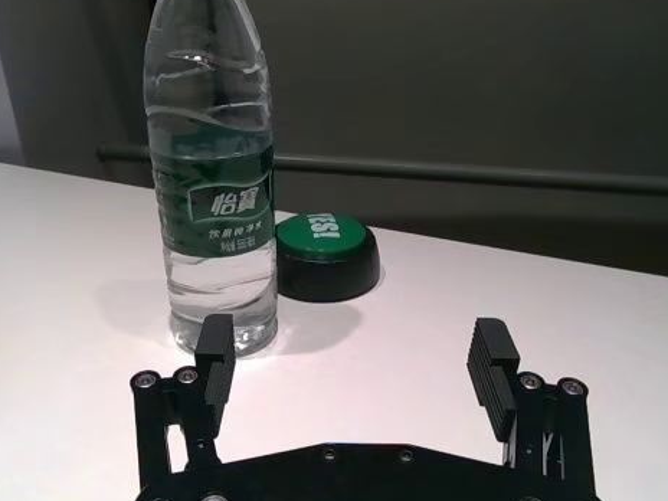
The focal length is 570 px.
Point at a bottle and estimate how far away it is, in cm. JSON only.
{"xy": [205, 69], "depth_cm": 24.0}
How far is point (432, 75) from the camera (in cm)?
83.7
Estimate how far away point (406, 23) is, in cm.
81.0
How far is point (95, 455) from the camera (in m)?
0.255
